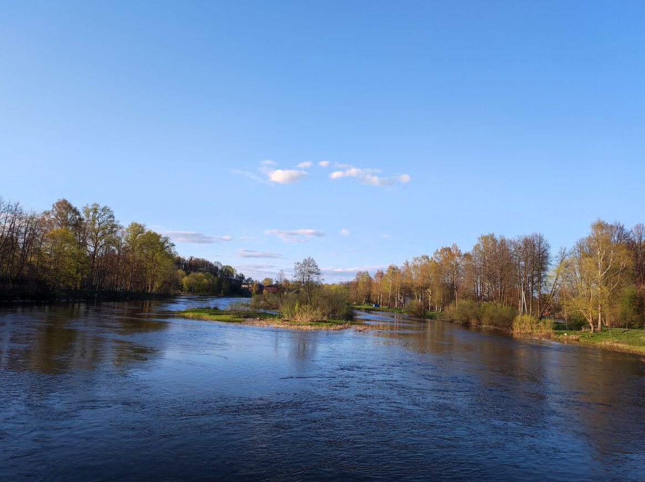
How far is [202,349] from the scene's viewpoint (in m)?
19.2

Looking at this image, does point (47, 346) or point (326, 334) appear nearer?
point (47, 346)

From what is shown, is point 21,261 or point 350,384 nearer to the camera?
point 350,384

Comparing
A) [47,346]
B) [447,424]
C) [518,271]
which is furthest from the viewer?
[518,271]

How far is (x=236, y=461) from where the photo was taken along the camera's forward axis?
688 centimetres

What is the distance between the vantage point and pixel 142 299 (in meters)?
77.7

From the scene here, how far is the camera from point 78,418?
834 centimetres

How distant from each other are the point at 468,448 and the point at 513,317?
141ft

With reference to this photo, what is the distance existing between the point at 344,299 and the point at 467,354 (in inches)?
1010

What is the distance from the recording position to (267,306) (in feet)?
174

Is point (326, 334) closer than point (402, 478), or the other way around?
point (402, 478)

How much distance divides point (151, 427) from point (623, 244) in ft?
175

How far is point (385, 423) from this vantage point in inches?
372

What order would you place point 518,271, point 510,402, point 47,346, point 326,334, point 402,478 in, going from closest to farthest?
point 402,478 → point 510,402 → point 47,346 → point 326,334 → point 518,271

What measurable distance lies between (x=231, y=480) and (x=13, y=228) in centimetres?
5278

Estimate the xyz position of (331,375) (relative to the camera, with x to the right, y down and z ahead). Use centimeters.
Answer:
(36, 542, 1507)

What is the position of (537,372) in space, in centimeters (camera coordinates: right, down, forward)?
(1072, 658, 1864)

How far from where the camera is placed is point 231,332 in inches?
1113

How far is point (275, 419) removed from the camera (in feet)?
30.3

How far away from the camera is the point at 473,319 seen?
5224cm

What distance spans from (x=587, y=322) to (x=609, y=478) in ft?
148

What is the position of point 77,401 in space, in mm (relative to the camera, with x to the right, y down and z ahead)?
(-6194, 4052, 9486)

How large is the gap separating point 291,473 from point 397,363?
13092 millimetres
